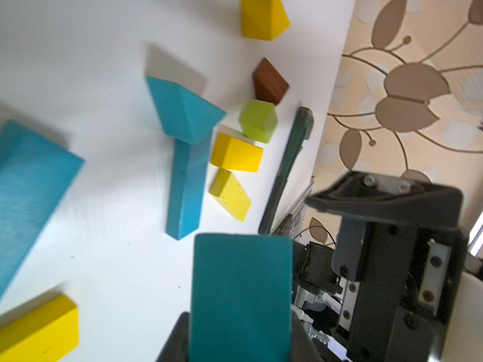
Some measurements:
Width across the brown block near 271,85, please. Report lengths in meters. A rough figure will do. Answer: roughly 0.04 m
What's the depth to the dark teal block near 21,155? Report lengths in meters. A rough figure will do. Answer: roughly 0.10 m
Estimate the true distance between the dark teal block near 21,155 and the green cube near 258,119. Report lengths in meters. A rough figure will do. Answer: roughly 0.20 m
